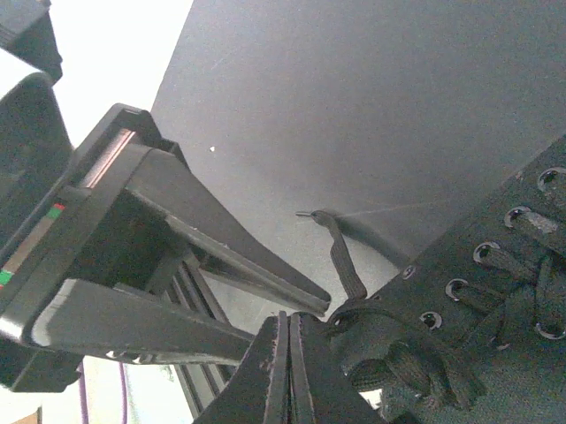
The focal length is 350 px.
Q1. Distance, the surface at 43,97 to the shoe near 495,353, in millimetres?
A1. 155 millimetres

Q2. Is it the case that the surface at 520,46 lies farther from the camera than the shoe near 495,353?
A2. Yes

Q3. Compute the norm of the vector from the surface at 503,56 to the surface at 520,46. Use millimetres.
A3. 8 millimetres

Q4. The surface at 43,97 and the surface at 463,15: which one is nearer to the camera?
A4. The surface at 43,97

